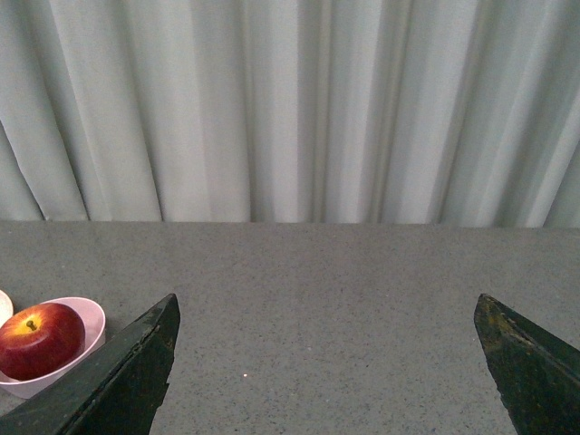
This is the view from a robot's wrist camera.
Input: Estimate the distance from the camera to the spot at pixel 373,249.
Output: About 63.1 cm from the camera.
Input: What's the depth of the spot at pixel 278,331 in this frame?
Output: I'd estimate 46.4 cm.
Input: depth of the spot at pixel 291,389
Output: Somewhere near 39.3 cm.
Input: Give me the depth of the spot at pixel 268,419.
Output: About 36.4 cm from the camera.
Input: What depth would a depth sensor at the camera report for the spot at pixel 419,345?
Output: The spot at pixel 419,345 sits about 44.6 cm away.
